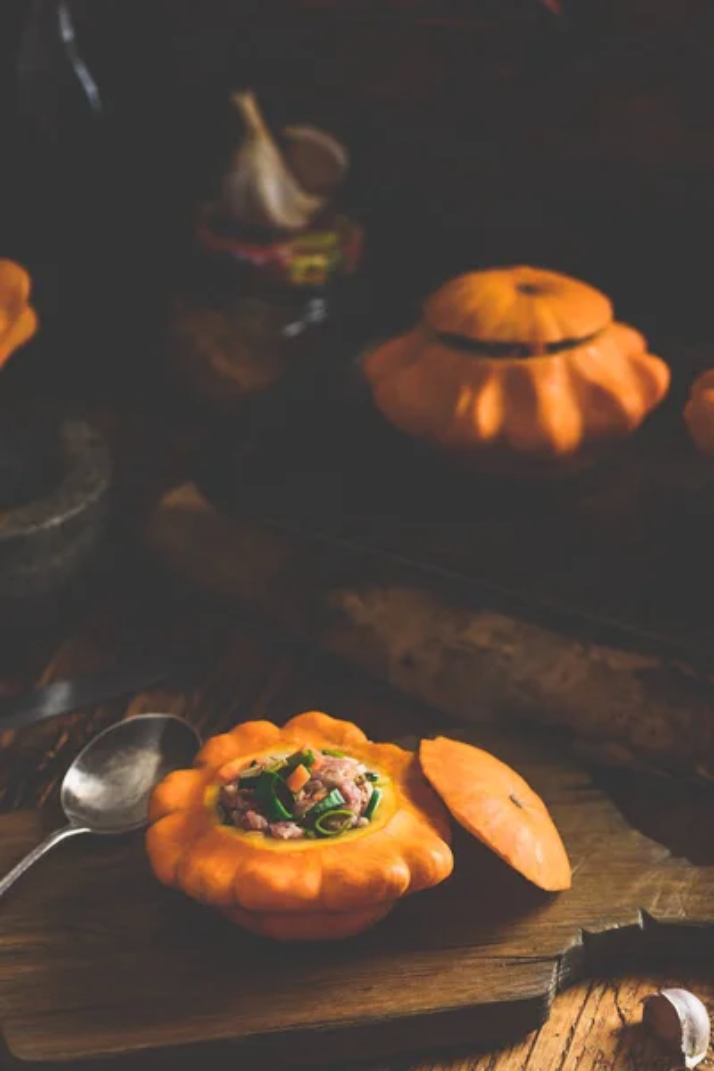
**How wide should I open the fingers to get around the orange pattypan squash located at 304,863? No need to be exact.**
103 millimetres

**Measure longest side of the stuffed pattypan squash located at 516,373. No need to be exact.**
127 millimetres

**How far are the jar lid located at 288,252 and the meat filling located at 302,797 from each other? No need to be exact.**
418 millimetres

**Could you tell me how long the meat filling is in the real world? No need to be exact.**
57 millimetres

